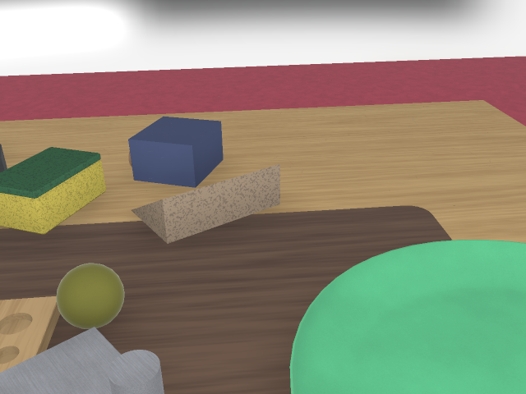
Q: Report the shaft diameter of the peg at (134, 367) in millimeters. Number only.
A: 20
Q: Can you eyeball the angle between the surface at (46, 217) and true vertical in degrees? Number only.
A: 0
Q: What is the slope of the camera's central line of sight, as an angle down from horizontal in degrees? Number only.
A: 26
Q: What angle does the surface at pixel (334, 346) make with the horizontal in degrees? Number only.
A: 22
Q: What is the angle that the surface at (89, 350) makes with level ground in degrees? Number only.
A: 0
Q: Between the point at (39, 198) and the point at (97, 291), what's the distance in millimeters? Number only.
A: 149
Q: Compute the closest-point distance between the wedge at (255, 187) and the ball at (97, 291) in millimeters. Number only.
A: 78
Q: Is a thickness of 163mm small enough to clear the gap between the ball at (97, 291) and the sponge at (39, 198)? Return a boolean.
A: false
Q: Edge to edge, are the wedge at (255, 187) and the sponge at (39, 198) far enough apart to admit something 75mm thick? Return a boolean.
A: false
